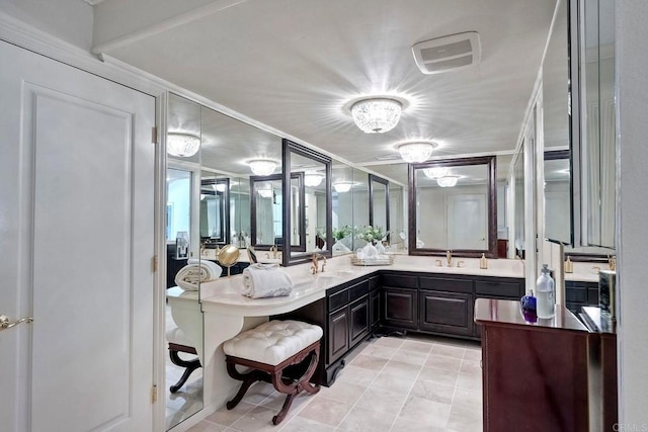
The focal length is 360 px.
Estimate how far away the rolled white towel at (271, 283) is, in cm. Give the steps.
Endpoints: (242, 281), (292, 281)
Actual size ~ 37.3 cm
Size in the image = 292 - 242 = 50 px
Distance from the camera = focal length * actual size / size in the image = 360 * 37.3 / 50 = 268.6 cm
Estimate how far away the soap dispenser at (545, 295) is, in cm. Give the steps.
Endpoints: (545, 263), (545, 319)
Actual size ~ 23.4 cm
Size in the image = 319 - 263 = 56 px
Distance from the camera = focal length * actual size / size in the image = 360 * 23.4 / 56 = 150.4 cm
